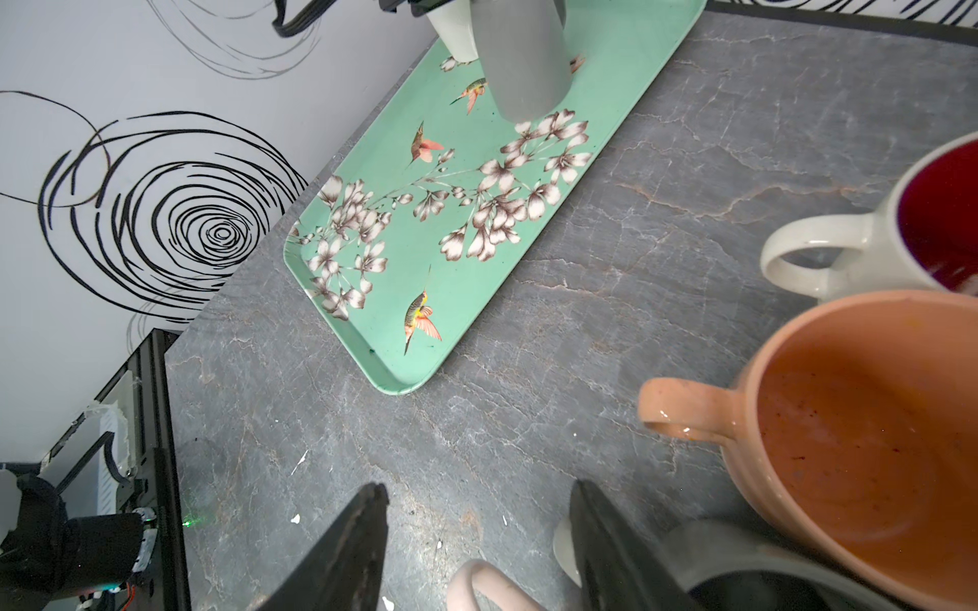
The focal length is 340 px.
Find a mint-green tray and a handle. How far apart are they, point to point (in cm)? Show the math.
Mint-green tray: at (388, 245), depth: about 37.3 cm
Handle: at (687, 410), depth: about 13.8 cm
Gap across the image: about 20.8 cm
Depth gap = 37.3 - 13.8 = 23.5 cm
Distance = sqrt(gap across the image^2 + depth gap^2) = sqrt(20.8^2 + 23.5^2) = 31.4 cm
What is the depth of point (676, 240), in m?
0.25
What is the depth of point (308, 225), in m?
0.45
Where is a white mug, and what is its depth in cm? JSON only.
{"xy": [874, 264], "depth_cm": 13.9}
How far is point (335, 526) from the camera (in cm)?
7.4
